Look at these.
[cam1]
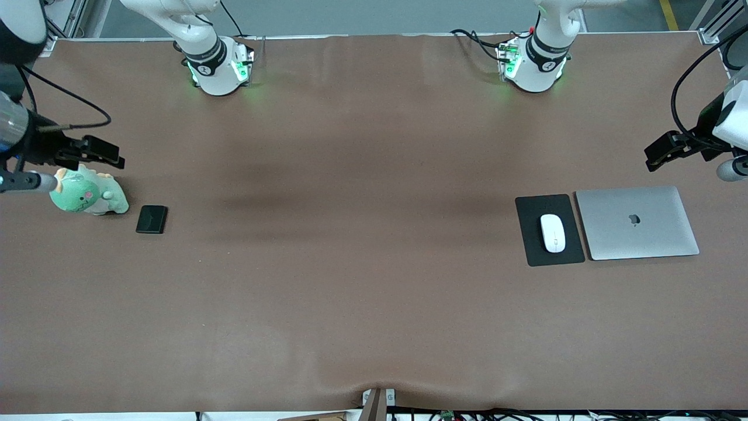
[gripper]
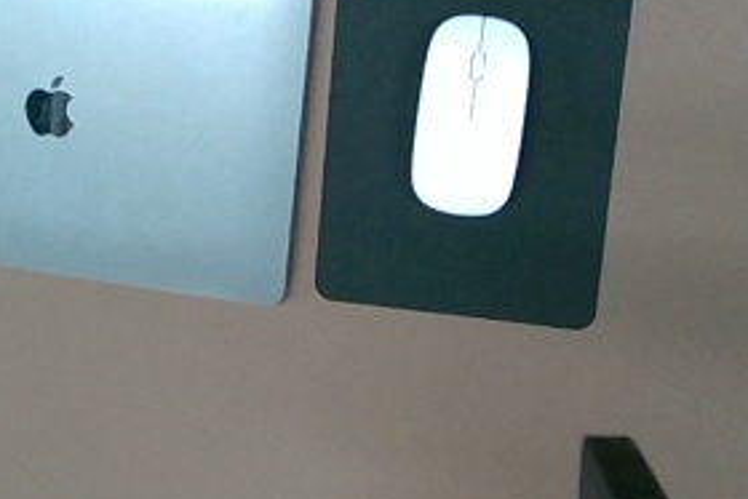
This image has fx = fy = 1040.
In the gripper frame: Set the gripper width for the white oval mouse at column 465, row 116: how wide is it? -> 6.1 centimetres
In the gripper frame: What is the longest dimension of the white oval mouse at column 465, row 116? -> 11.4 centimetres
